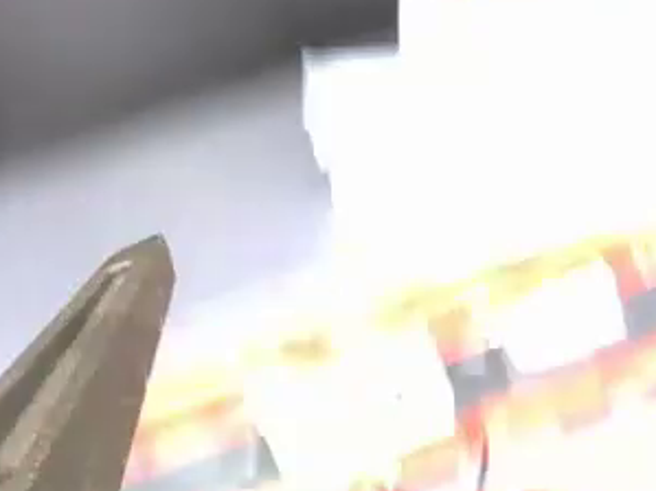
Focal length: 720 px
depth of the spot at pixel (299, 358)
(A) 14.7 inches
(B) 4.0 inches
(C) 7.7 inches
(A)
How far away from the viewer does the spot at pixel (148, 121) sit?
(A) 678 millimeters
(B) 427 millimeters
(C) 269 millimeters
(B)
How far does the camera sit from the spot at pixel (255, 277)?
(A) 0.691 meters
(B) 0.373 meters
(B)
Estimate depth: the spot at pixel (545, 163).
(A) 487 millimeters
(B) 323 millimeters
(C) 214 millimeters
(B)
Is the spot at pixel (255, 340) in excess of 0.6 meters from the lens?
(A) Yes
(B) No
(B)
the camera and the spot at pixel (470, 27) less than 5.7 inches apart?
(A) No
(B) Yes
(A)
